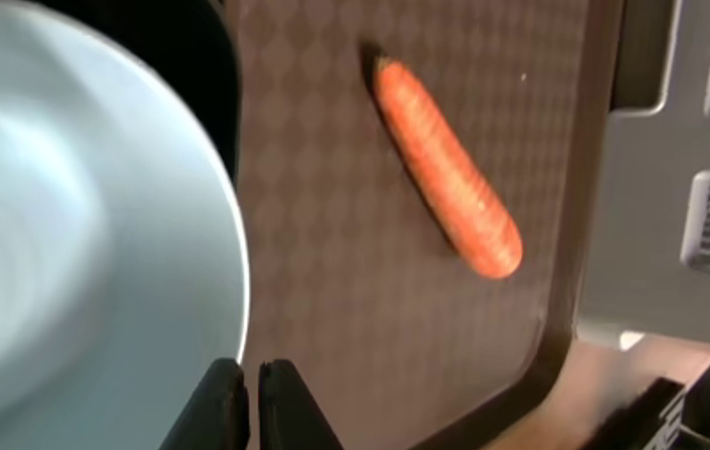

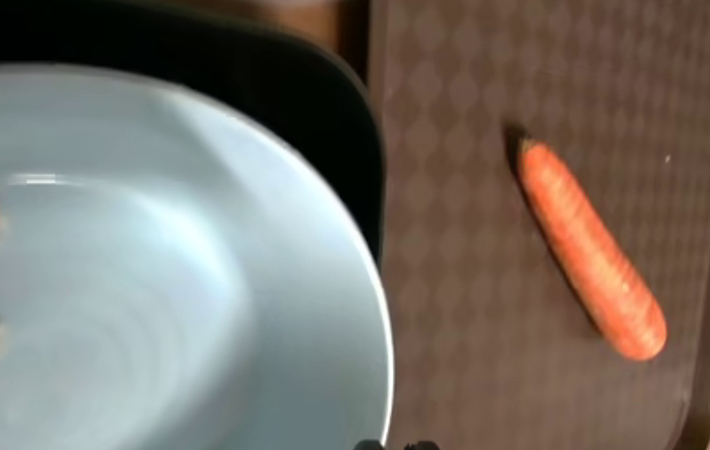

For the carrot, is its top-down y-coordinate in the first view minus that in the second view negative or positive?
negative
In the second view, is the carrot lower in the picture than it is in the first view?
yes
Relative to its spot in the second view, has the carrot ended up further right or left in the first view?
left
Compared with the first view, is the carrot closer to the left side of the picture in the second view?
no
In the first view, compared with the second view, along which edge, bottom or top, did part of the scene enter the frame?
bottom
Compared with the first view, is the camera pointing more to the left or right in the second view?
left
